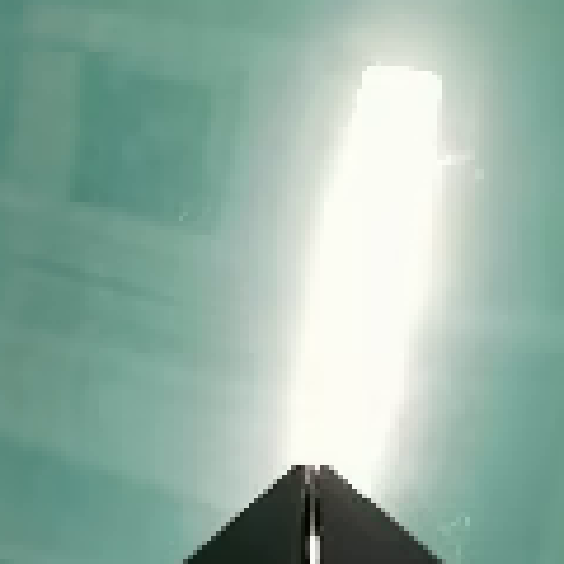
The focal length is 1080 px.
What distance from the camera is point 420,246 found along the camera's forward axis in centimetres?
34.3

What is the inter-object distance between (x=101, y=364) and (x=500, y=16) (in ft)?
0.595

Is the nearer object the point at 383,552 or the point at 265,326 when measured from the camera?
the point at 383,552

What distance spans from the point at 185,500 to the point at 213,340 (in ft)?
0.196

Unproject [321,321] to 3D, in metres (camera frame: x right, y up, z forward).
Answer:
(0.013, -0.013, 0.357)

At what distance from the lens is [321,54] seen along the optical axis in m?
0.350

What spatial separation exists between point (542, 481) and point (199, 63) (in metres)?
0.177

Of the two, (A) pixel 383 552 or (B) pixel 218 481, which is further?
(B) pixel 218 481

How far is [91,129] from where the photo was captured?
1.256ft

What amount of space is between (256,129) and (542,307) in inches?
4.33

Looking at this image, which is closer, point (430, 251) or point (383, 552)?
point (383, 552)

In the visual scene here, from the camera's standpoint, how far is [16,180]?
39.6cm

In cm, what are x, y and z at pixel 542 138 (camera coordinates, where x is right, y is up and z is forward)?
(7.8, 4.3, 32.7)

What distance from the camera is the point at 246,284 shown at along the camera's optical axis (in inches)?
14.41

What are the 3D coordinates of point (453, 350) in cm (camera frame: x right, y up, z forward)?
(5.4, -2.2, 34.1)

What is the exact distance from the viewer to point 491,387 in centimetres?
33.8

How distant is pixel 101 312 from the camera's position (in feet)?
1.272

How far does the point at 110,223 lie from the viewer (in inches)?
15.09

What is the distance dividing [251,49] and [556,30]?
9.7 cm

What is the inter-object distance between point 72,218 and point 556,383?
0.178 m

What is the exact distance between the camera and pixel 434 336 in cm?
34.3
